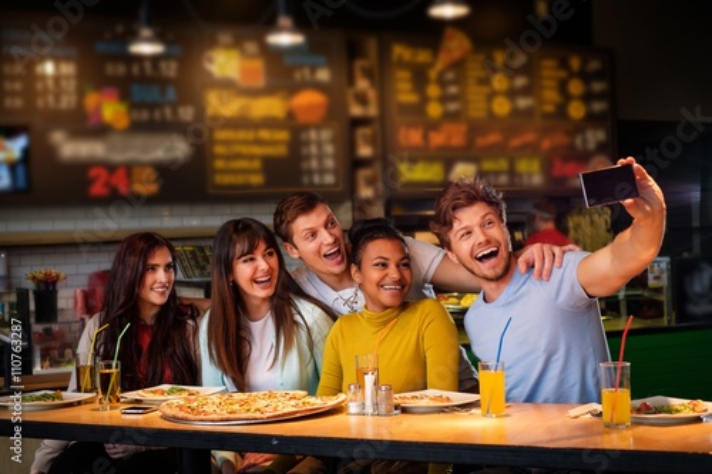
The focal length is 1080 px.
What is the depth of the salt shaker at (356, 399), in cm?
265.8
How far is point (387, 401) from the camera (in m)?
2.602
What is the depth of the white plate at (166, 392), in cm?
305.8
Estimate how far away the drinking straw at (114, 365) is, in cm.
296.9
